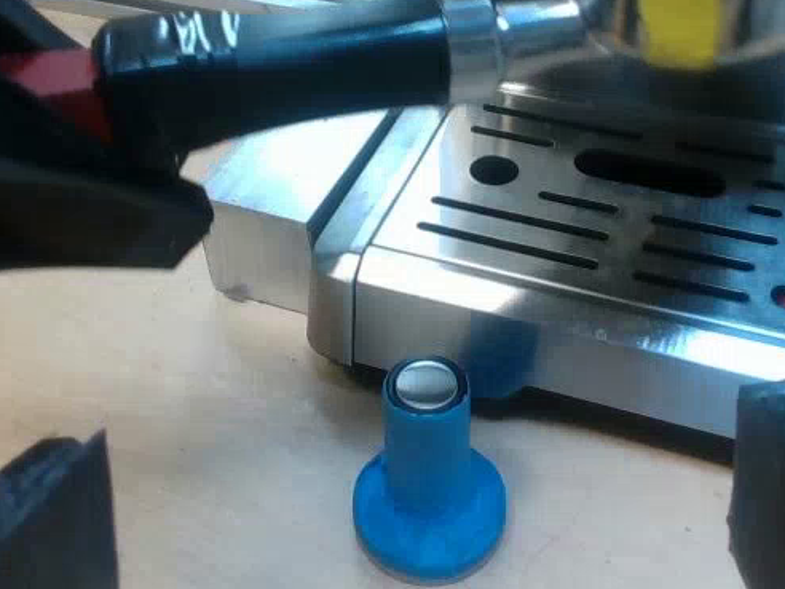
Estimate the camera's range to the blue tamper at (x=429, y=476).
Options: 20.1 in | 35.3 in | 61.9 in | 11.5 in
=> 11.5 in
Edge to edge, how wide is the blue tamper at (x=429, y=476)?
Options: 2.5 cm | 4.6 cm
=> 4.6 cm
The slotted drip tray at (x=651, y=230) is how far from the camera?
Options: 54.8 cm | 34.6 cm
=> 34.6 cm
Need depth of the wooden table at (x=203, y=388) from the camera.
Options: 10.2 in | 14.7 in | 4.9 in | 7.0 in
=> 14.7 in
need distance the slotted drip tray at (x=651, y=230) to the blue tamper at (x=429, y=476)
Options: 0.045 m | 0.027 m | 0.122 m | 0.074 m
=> 0.122 m
